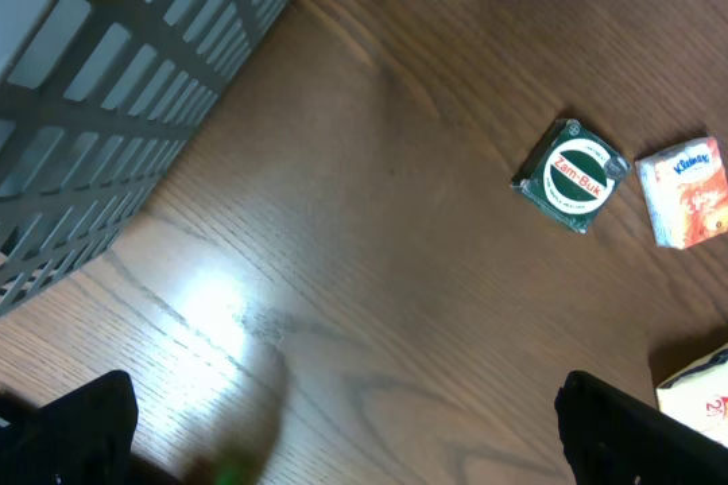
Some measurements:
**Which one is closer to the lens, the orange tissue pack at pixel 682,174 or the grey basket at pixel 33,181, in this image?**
Closer: the grey basket

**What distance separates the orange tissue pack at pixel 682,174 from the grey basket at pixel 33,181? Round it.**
I'd say 40 cm.

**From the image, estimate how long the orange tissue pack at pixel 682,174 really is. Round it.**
It measures roughly 7 cm.

